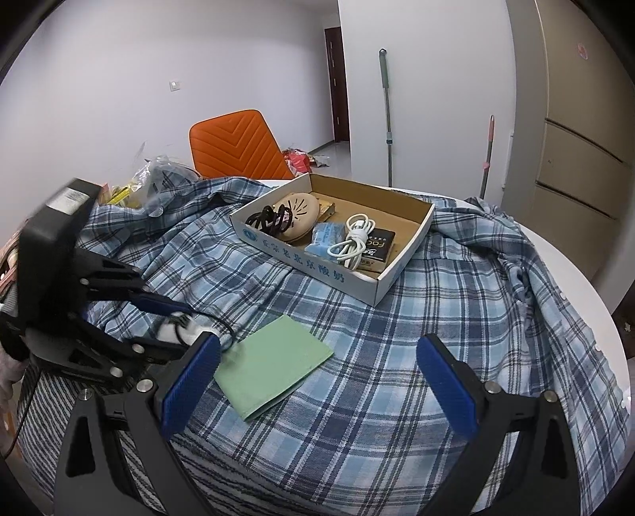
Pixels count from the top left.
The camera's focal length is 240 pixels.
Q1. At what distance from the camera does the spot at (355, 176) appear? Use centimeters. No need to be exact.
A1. I'd estimate 148cm.

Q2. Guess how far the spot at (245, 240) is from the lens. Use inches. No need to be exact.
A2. Around 14in.

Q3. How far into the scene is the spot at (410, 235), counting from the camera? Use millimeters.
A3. 329mm from the camera.

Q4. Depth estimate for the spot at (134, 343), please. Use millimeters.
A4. The depth is 135mm.

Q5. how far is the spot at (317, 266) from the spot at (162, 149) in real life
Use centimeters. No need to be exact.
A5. I'd say 187cm.

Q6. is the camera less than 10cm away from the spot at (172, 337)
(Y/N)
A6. N

